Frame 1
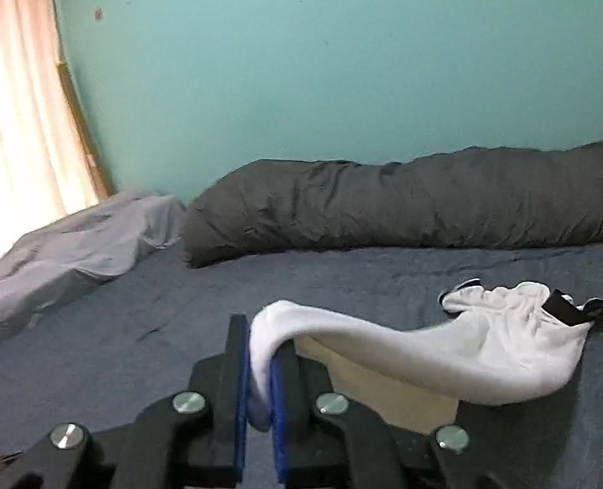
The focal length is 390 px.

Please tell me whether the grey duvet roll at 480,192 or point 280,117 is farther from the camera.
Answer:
Point 280,117.
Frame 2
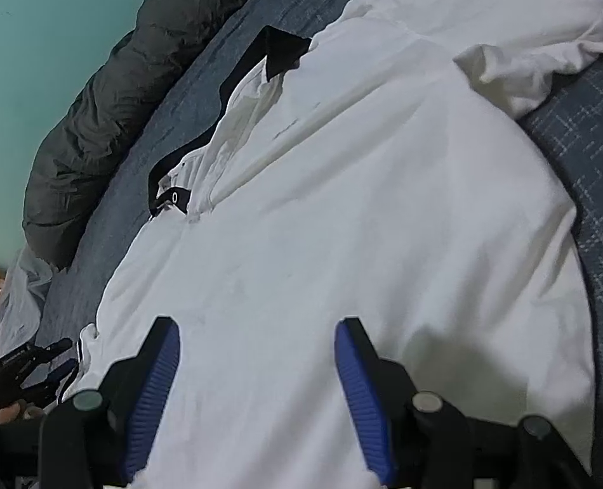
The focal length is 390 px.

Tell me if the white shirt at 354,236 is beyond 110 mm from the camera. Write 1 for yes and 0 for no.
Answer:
1
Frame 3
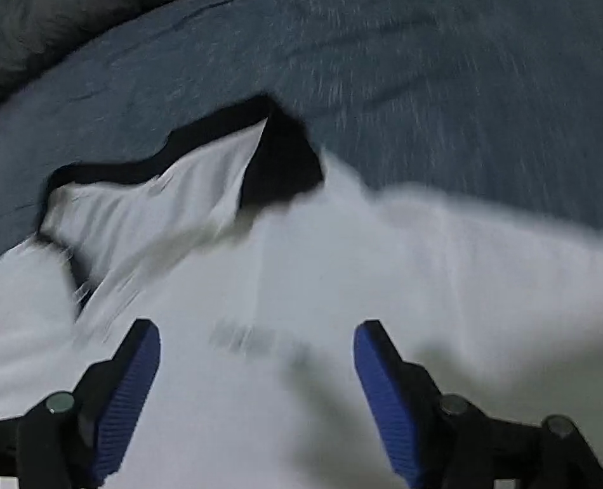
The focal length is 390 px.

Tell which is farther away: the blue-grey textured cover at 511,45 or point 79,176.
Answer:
Point 79,176.
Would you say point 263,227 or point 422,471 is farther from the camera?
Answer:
Point 263,227.
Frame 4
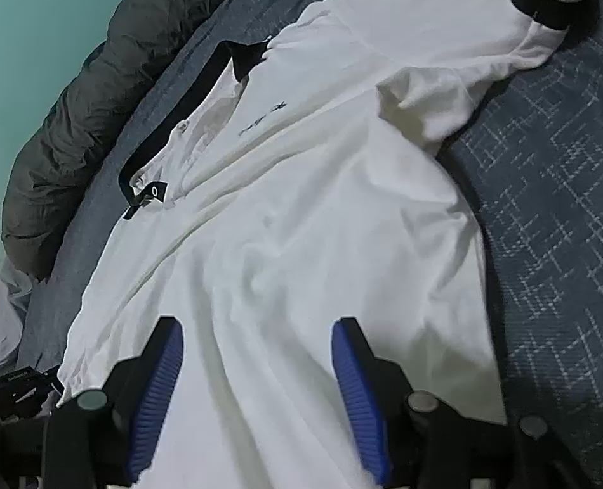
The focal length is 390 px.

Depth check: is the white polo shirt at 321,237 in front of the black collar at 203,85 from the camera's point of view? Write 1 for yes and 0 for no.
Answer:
1
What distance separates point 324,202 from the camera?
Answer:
209 mm.
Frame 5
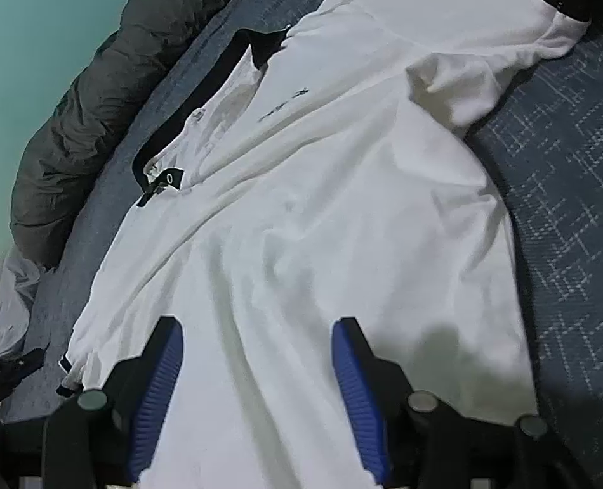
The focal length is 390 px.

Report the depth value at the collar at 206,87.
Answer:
453 mm.
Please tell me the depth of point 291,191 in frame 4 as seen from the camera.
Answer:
233 mm.
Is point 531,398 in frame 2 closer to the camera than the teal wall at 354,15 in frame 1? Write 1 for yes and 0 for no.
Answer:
1
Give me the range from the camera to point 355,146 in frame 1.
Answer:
1296 mm.
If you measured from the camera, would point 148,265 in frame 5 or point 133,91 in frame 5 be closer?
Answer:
Point 148,265 in frame 5.
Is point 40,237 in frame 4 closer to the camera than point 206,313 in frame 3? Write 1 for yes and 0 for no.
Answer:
0
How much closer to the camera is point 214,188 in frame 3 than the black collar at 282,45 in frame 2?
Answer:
83 mm.
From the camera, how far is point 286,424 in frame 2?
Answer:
173 mm.
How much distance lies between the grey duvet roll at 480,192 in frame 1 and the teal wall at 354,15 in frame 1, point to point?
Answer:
717 mm.
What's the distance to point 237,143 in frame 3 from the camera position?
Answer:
275 mm.
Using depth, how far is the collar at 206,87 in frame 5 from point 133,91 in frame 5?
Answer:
431 mm.
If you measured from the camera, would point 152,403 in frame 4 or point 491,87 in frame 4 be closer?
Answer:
Point 152,403 in frame 4.
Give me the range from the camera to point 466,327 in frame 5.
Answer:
134 mm.
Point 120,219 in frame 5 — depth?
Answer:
576 mm.
